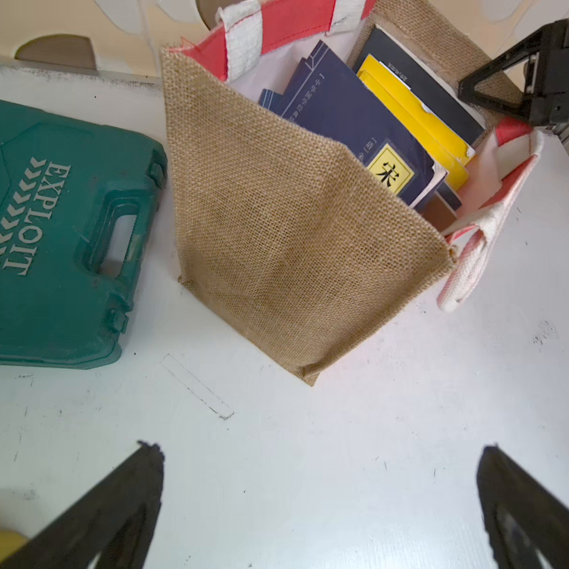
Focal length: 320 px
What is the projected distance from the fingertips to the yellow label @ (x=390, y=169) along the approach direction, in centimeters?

About 21.4 cm

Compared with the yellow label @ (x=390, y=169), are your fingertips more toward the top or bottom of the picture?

Bottom

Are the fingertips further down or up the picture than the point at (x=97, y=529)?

Up

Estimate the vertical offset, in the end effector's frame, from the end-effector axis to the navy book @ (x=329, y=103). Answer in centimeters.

Up by 9.3 cm

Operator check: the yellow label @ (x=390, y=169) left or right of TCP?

Right

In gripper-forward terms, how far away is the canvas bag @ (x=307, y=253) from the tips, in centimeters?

About 11.7 cm

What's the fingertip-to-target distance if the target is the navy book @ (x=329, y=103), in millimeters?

About 247 mm

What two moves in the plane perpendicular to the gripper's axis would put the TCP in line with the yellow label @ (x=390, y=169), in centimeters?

Right by 5.8 cm and up by 4.8 cm

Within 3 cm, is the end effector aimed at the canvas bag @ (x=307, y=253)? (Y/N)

Y

